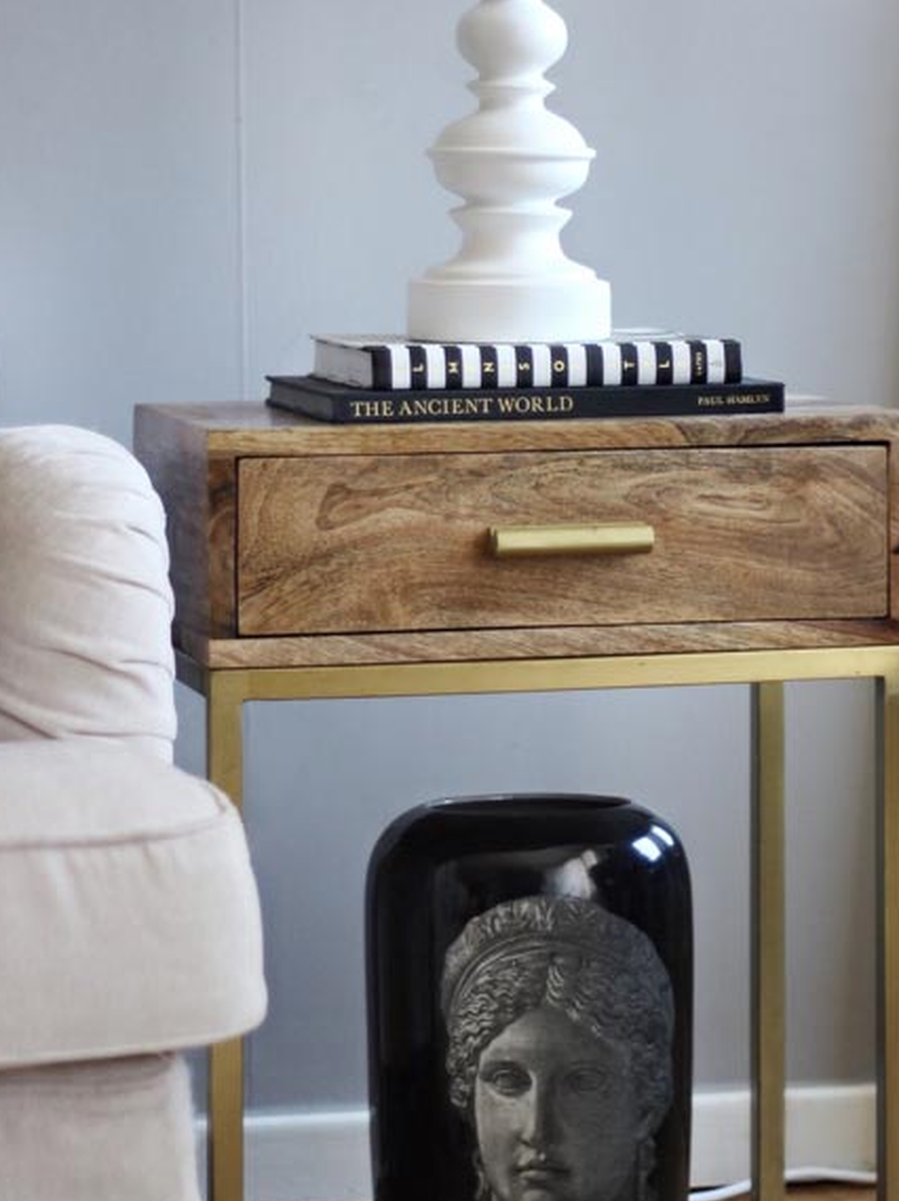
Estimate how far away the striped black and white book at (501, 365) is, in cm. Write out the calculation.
Opposite edges: (311, 368), (742, 360)
True size ≈ 27.2 cm
Size in the image = √((742 - 311)² + (368 - 360)²) = 431 px
Focal length ≈ 4630 px
Depth = focal length × true size / size in the image = 4630 × 27.2 / 431 = 292.2 cm
